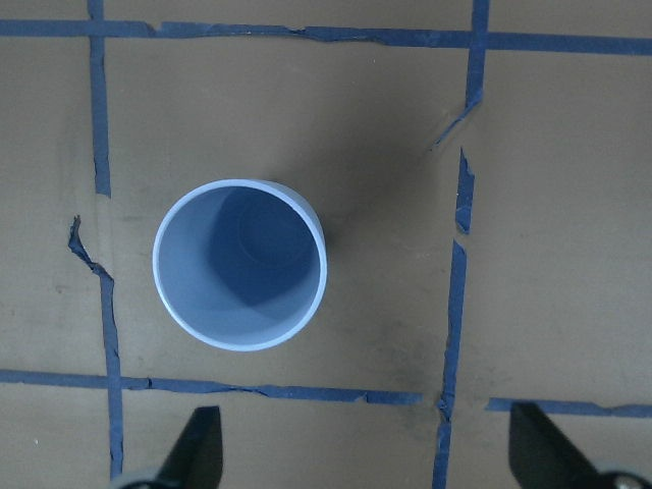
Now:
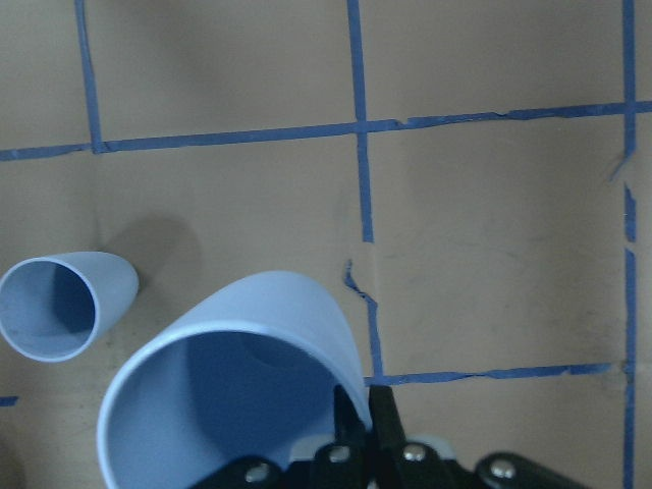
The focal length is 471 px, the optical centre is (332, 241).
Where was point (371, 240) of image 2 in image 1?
[106, 192]
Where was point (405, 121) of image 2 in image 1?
[158, 26]
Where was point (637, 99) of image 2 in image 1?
[490, 28]
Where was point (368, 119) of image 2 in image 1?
[106, 18]
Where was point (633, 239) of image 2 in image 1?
[465, 231]
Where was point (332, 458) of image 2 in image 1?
on the gripper
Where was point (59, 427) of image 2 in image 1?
out of view
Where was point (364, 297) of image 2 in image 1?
[95, 269]
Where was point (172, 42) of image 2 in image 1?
out of view
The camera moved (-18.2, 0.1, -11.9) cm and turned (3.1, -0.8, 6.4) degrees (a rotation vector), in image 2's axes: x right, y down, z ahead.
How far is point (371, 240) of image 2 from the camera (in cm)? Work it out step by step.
In image 1: (106, 192)
Lens distortion: small
Without the rotation = (106, 192) rotated by (-3.1, 0.8, -6.4) degrees = (112, 243)
Parallax in x = 112 - 371 = -259 px
Pixels from centre = 112 - 332 = -220 px
Depth = (focal length · move right - pixels from centre · move ahead) / parallax = (471 · (-18.2) - (-220) · (-11.9)) / (-259) = (-8572.2 - 2618) / (-259) = -11190.2 / (-259) = 43.2 cm
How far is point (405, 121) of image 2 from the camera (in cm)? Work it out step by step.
In image 1: (158, 26)
Lens distortion: small
Without the rotation = (158, 26) rotated by (-3.1, 0.8, -6.4) degrees = (148, 77)
Parallax in x = 148 - 405 = -257 px
Pixels from centre = 148 - 332 = -184 px
Depth = (focal length · move right - pixels from centre · move ahead) / parallax = (471 · (-18.2) - (-184) · (-11.9)) / (-257) = (-8572.2 - 2189.6) / (-257) = -10761.8 / (-257) = 41.9 cm
